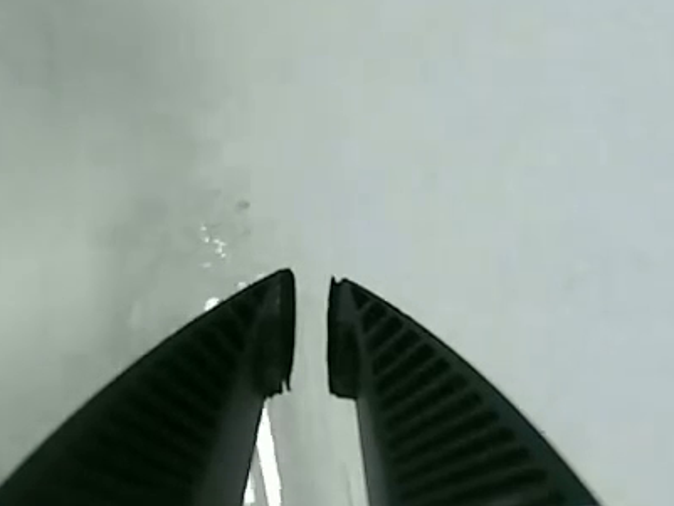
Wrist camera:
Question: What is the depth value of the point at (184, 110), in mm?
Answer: 178 millimeters.

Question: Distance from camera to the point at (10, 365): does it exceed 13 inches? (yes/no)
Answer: No

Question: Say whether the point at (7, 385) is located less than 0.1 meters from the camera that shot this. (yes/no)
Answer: No

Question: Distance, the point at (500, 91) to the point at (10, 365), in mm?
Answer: 137 millimeters

